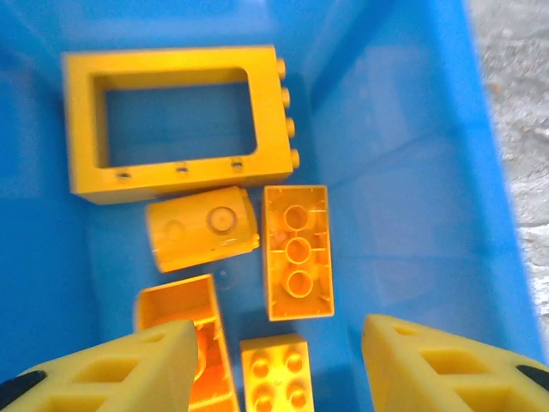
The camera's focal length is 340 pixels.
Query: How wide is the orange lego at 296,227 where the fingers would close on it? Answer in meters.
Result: around 0.033 m
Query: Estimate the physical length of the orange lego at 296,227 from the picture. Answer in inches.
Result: around 2.5 in
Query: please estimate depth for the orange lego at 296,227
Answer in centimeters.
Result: around 16.7 cm
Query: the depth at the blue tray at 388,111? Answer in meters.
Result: around 0.119 m
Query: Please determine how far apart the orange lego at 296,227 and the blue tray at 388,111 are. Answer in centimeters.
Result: around 7.2 cm
